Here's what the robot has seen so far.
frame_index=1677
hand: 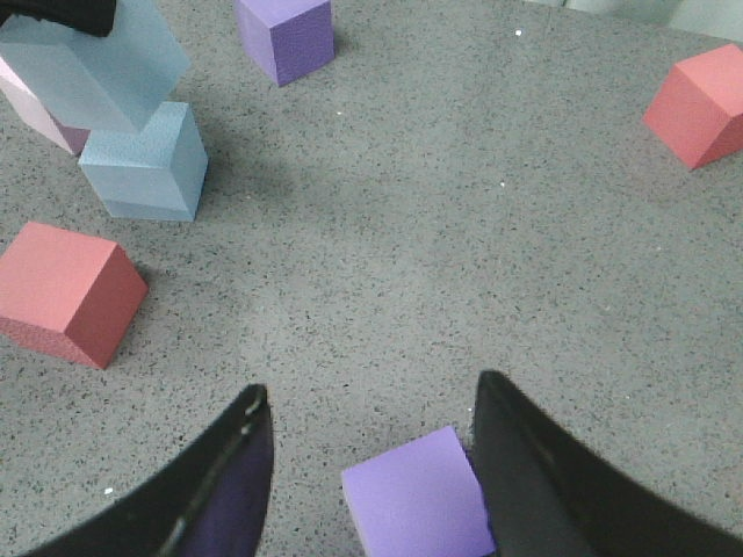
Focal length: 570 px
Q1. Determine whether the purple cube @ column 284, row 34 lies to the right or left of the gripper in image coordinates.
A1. left

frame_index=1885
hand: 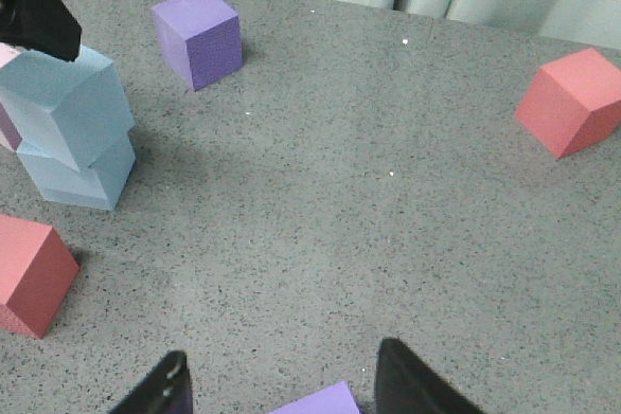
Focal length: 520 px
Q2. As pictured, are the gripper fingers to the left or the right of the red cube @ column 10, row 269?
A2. right

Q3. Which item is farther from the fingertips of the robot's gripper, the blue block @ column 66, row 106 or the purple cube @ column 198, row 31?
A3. the purple cube

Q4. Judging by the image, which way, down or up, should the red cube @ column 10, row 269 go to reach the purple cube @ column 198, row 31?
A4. up

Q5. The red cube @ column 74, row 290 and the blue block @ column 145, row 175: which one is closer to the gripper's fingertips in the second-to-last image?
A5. the red cube

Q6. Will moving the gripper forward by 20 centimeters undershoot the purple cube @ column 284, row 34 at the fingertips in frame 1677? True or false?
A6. true

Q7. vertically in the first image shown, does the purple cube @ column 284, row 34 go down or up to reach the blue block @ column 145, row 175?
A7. down

